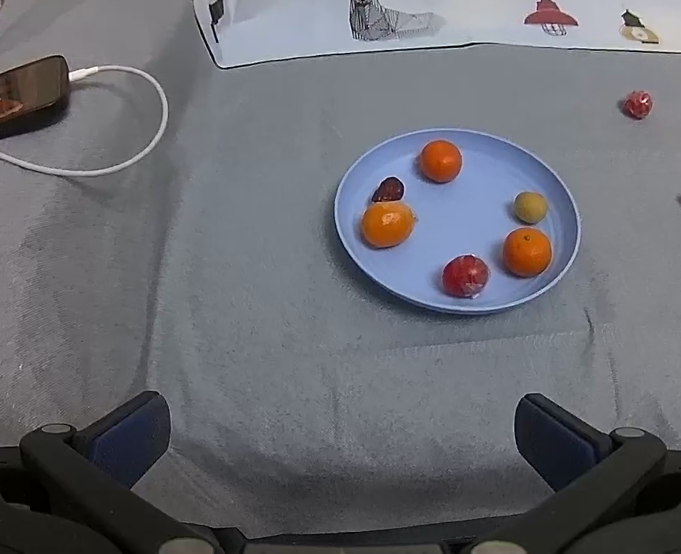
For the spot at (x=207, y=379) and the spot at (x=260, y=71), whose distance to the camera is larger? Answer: the spot at (x=260, y=71)
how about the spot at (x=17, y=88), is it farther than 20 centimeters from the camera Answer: yep
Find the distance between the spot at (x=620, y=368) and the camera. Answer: about 34.4 centimeters
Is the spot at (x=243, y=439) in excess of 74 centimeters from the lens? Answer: nope
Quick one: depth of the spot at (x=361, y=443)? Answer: about 33.6 centimeters
